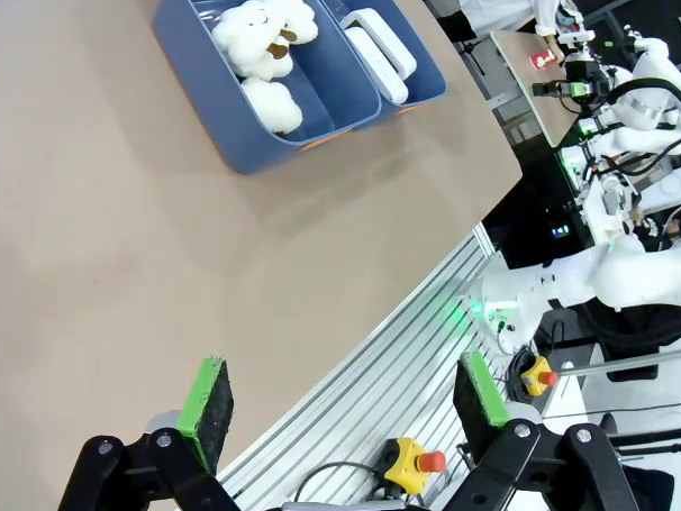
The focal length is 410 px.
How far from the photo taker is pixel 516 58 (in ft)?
5.41

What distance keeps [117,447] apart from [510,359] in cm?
100.0

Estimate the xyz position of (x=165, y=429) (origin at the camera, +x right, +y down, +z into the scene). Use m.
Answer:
(-0.047, 0.047, 0.096)

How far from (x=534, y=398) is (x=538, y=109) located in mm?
1295

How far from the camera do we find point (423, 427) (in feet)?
2.39

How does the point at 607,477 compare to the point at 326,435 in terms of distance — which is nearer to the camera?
the point at 607,477

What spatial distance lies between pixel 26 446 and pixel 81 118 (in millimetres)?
315

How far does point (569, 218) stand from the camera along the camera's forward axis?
7.838 ft

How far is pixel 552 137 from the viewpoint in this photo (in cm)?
161.7

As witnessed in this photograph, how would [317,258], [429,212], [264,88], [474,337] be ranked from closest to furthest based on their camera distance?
1. [264,88]
2. [317,258]
3. [429,212]
4. [474,337]

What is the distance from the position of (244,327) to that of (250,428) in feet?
0.34

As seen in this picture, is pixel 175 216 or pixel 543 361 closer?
pixel 175 216

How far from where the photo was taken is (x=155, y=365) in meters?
0.34

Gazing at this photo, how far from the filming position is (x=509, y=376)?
936mm

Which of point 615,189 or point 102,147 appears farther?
point 615,189

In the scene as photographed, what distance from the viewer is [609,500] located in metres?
0.07

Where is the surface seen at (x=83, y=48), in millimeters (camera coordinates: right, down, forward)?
(-287, -231, 350)

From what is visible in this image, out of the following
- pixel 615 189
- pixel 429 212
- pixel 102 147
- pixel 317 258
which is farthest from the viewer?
pixel 615 189

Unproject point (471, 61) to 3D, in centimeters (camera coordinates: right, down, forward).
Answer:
(111.5, -166.3, 309.6)

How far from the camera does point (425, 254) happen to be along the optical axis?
0.62m

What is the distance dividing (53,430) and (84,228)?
18.4cm

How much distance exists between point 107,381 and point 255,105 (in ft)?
1.05

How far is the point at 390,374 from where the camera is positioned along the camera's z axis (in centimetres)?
71.2
